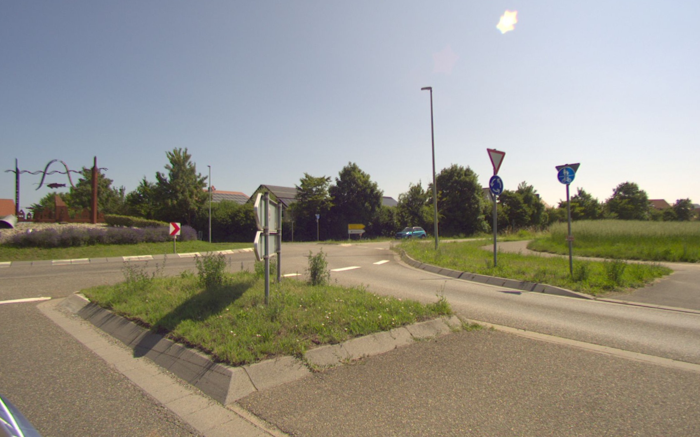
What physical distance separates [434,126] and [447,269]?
33.8ft

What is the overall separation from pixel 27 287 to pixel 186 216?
134ft

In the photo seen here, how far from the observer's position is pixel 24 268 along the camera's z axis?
11.8 m

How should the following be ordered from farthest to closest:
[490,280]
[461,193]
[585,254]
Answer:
[461,193] → [585,254] → [490,280]

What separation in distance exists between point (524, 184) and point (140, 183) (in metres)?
63.2

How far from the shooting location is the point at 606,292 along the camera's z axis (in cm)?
885

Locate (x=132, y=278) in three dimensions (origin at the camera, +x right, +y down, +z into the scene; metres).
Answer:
(-5.21, 1.40, 9.66)

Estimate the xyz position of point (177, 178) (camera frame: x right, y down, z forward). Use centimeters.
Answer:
(-1968, -444, 4601)

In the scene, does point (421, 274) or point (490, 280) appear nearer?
point (490, 280)

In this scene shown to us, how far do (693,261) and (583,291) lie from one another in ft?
34.1

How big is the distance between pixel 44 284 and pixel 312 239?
129 feet

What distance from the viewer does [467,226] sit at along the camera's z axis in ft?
211

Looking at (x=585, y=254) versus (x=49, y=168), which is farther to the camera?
(x=49, y=168)

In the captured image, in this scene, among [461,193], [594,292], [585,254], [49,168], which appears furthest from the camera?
[461,193]

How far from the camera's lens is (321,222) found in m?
47.9

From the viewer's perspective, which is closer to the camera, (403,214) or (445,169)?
(403,214)

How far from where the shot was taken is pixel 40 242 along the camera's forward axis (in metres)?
15.4

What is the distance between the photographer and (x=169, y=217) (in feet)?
158

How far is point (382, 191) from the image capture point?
160ft

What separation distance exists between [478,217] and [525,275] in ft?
171

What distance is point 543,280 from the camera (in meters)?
9.70

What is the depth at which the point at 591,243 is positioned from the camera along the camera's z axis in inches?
814

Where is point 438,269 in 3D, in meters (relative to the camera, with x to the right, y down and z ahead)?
(2.72, 1.51, 12.80)
